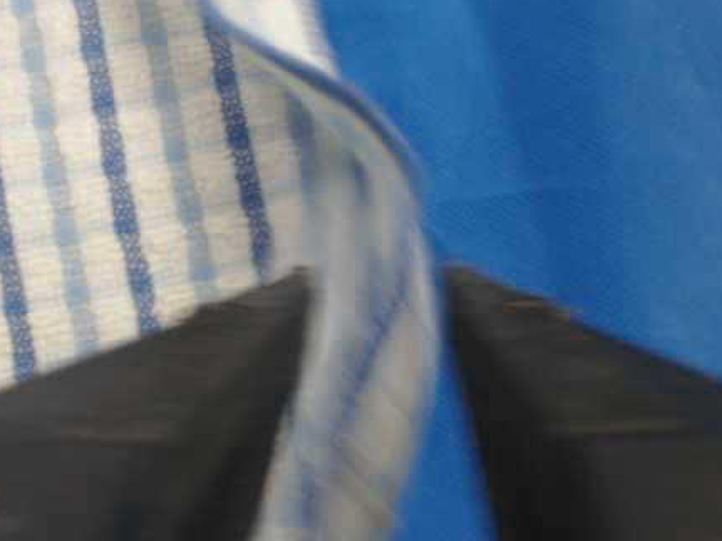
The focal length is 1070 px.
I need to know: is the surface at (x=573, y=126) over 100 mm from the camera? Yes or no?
Yes
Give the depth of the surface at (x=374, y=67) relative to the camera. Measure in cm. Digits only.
22.1
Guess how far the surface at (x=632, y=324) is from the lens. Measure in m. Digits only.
0.204
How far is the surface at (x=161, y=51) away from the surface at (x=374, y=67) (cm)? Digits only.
4.5
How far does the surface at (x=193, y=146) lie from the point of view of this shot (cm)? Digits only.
22.0
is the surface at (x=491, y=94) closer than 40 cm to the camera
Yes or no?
Yes
